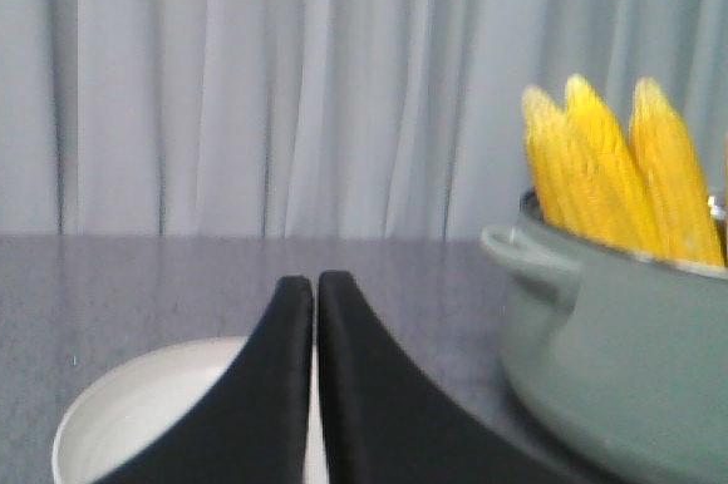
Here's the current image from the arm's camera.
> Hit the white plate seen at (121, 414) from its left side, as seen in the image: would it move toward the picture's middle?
yes
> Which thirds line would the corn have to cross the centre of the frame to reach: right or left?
left
